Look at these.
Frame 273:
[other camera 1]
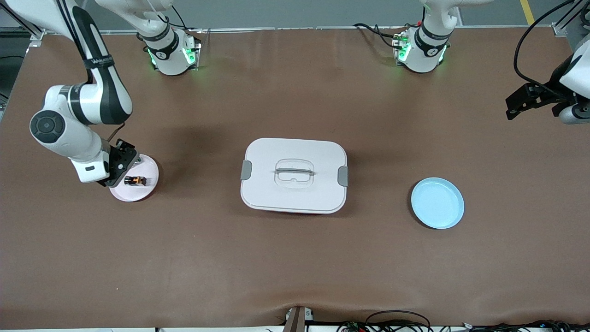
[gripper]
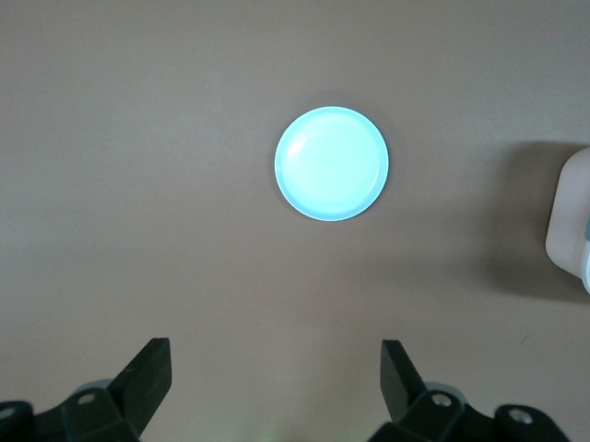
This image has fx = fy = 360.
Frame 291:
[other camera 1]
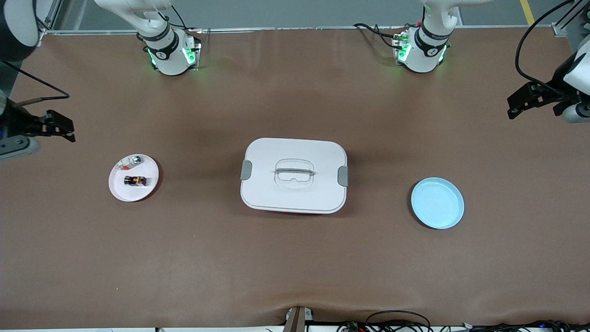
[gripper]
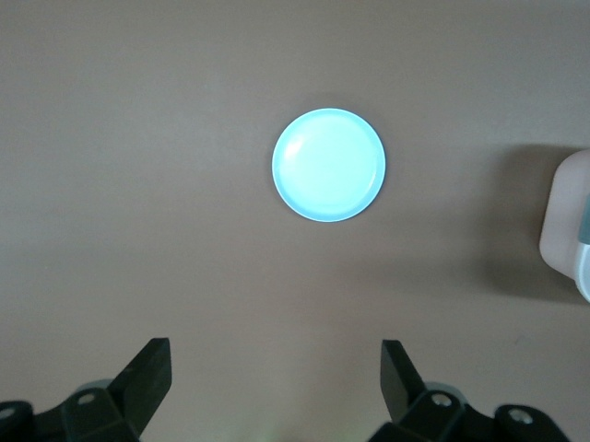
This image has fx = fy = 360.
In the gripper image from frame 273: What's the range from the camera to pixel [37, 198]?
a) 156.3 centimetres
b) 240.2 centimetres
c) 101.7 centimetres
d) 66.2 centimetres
d
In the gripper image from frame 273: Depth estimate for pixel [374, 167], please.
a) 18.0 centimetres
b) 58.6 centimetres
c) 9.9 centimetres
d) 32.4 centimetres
b
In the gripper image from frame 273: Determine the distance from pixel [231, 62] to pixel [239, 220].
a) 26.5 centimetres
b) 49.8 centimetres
a
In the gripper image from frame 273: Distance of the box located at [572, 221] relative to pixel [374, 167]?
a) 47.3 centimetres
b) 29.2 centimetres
b
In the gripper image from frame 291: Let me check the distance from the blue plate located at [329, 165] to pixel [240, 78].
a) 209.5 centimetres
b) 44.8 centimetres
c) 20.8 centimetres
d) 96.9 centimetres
c
